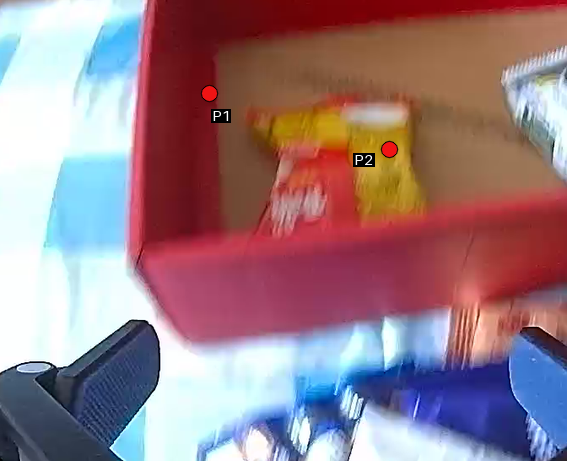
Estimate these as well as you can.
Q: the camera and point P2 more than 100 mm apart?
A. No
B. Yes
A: B
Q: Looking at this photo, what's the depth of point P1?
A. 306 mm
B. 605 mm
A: A
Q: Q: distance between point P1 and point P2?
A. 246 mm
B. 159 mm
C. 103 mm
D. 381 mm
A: C
